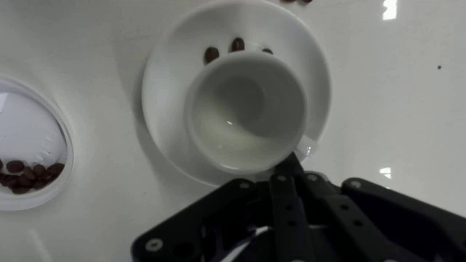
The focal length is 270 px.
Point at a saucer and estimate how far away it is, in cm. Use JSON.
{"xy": [257, 21], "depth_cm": 17.1}
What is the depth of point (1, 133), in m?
0.180
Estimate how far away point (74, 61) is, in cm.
17.2
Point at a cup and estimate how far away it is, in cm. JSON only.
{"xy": [246, 106], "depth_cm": 18.0}
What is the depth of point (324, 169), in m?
0.207
